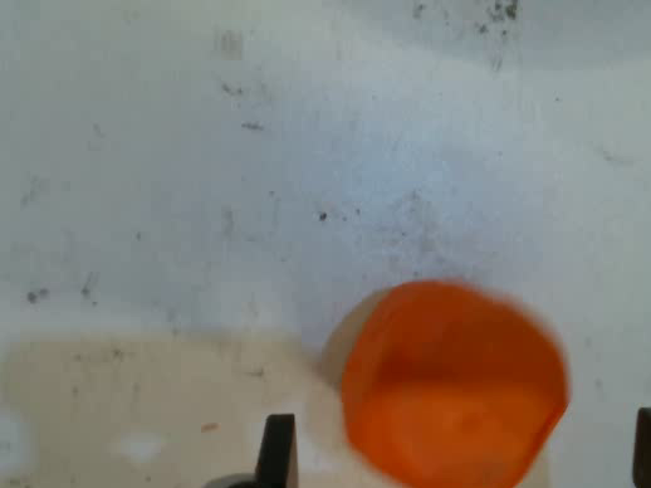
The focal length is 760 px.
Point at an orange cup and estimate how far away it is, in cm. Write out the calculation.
Location: (454, 394)
Opposite edges: (358, 334), (540, 446)
Apparent span = sqrt((540 - 358)**2 + (446 - 334)**2) = 214 px
True span ~ 6.5 cm
Distance = focal length * true span / apparent span = 760 * 6.5 / 214 = 23.1 cm
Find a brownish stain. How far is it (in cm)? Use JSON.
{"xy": [135, 416], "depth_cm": 24.7}
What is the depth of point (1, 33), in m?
0.236
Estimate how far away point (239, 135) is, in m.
0.244
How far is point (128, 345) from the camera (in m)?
0.246
